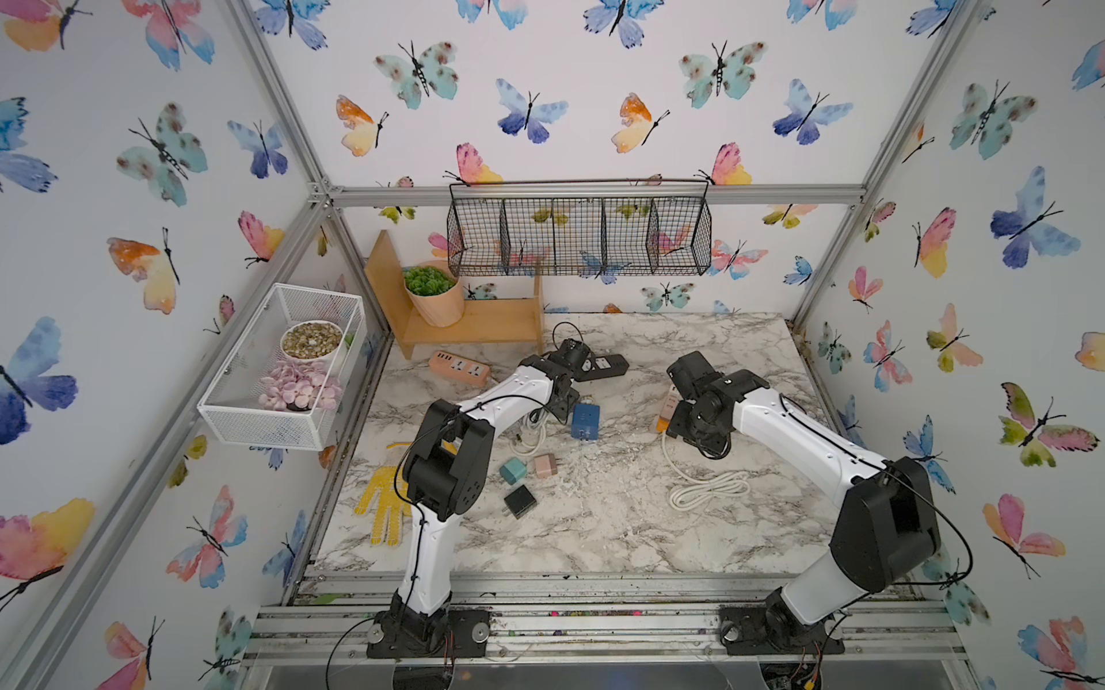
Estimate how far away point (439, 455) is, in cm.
57.0
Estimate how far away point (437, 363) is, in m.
1.105
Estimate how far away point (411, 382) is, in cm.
110.7
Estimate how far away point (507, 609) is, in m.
0.782
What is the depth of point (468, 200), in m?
0.941
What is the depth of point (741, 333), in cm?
120.6
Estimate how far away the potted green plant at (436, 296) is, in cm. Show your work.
Opposite edges: (410, 296), (463, 296)
Actual size ≈ 12.3 cm
Size in the image = 463 - 410 = 53 px
Focal length ≈ 430 px
Distance = focal length × actual size / size in the image = 430 × 12.3 / 53 = 99.8 cm
